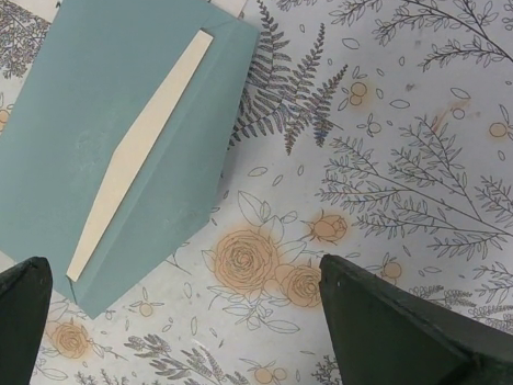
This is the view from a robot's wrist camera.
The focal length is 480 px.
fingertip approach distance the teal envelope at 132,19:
20.5 centimetres
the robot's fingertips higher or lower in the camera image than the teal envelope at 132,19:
lower
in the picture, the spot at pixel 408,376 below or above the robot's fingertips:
below
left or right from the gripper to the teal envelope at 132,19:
left
